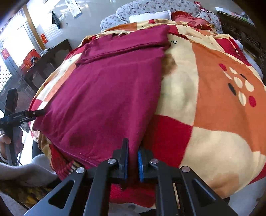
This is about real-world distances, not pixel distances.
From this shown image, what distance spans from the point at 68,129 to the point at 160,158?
0.551ft

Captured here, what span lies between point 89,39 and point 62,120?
71.6 cm

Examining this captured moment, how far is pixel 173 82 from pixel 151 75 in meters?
0.04

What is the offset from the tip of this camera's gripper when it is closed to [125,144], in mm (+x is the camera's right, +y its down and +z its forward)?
(-7, -5, -26)

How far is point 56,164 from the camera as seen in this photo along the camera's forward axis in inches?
5.34

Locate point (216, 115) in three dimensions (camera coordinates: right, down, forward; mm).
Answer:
(129, 1, 115)

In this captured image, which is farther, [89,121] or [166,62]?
[166,62]

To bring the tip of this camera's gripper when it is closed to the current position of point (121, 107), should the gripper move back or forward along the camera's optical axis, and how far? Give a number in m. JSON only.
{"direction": "forward", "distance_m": 0.031}

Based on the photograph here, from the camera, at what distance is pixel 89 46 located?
378 mm

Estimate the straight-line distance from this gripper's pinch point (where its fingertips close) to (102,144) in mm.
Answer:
43

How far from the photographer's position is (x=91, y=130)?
0.15 meters

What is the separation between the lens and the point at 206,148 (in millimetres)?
96

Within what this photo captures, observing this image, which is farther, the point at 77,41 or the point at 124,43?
the point at 77,41

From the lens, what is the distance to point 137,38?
0.900 feet

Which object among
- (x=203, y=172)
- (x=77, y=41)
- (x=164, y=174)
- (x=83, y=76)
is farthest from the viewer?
(x=77, y=41)

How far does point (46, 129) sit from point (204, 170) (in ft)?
1.01

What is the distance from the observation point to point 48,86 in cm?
35.7

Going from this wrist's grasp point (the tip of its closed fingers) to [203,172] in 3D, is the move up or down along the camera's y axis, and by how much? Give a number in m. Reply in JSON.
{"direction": "down", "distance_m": 0.032}

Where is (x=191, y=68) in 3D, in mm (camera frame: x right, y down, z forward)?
(135, -103, 183)

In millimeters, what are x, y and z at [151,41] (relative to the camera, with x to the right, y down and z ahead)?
(59, -216, 240)

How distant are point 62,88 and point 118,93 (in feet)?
0.84

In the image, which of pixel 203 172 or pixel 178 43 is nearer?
pixel 203 172

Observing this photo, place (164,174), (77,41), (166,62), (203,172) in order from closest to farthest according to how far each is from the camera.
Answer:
(164,174), (203,172), (166,62), (77,41)

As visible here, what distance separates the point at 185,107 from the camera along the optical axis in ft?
0.45

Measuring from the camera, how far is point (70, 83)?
0.29 m

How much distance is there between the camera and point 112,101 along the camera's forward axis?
0.566 ft

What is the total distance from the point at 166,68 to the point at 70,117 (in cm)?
23.2
